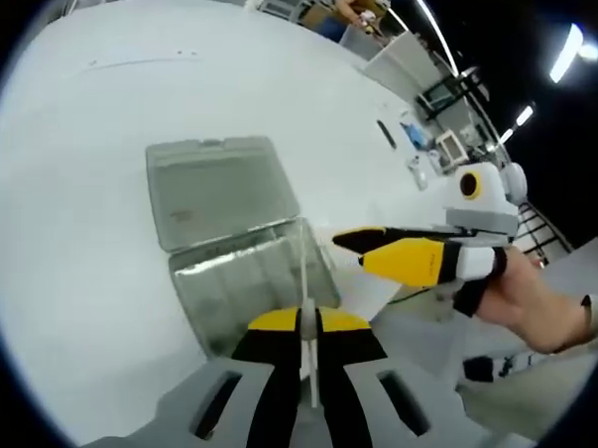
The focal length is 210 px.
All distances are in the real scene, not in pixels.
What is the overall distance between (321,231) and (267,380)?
277mm

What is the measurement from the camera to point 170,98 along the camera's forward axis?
240 mm

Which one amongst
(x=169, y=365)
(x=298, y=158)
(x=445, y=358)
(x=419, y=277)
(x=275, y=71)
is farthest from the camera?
(x=275, y=71)

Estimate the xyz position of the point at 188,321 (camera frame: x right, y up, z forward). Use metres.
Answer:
(-0.113, -0.100, 0.178)

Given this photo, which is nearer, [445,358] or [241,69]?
[445,358]

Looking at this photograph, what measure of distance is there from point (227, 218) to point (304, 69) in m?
0.539

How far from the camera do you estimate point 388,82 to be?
0.971 meters

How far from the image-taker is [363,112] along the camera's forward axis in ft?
1.969

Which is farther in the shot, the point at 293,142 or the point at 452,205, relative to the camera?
the point at 293,142

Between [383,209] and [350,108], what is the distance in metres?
0.337

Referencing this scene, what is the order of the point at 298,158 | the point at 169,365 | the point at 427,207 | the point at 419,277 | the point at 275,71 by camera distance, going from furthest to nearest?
the point at 427,207
the point at 275,71
the point at 298,158
the point at 169,365
the point at 419,277

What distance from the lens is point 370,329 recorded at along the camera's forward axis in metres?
0.079

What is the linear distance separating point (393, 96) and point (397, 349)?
51.84 inches

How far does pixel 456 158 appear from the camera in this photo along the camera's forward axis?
37.29 inches

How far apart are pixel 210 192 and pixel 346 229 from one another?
0.230 meters

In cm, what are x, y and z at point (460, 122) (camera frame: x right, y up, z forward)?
(351.2, 219.5, 317.7)

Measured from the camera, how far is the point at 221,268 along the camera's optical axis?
8.71 inches

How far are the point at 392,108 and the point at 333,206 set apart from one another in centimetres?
84.5

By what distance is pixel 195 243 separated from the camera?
0.185 meters

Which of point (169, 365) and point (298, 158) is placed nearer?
point (169, 365)

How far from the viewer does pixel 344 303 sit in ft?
0.987

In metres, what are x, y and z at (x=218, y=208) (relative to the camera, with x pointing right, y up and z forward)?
(-0.086, 0.016, 0.215)

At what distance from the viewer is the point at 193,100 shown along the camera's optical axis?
0.265m
